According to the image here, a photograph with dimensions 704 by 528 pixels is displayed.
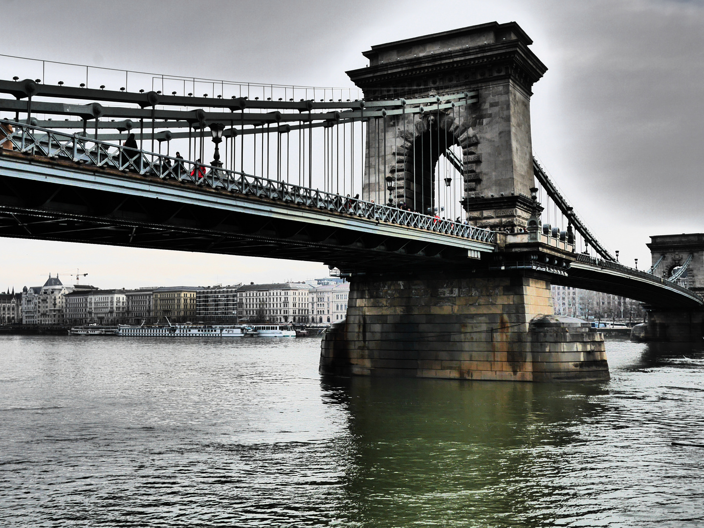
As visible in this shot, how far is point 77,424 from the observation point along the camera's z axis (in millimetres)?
26146

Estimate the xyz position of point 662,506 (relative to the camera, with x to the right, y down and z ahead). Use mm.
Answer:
(6294, 4915, 15298)

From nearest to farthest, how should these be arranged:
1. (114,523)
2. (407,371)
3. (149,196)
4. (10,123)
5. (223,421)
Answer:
(114,523) < (10,123) < (149,196) < (223,421) < (407,371)

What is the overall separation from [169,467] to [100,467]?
5.74 feet

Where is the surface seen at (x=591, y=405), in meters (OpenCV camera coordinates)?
(9.46, 5.60, 29.76)

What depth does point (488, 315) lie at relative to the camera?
124 ft

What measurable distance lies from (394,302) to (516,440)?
18540 millimetres

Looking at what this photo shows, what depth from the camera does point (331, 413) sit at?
91.7 feet

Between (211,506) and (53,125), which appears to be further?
(53,125)

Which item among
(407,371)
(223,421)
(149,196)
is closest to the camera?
(149,196)

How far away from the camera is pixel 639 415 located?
2767cm

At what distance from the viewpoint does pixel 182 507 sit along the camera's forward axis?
15.0m

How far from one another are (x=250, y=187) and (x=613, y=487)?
15284 millimetres

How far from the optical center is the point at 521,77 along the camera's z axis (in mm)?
41875

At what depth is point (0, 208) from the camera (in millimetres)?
20659

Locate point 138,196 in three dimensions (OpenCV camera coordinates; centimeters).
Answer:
(-644, -203, 2251)

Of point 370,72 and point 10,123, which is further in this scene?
point 370,72

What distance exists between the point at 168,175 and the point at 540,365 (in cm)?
2094

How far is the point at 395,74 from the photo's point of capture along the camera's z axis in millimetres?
43358

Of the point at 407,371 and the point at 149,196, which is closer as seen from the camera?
the point at 149,196

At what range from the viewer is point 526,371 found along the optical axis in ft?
119

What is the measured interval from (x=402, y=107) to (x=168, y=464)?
83.8ft

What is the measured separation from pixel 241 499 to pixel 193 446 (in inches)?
259
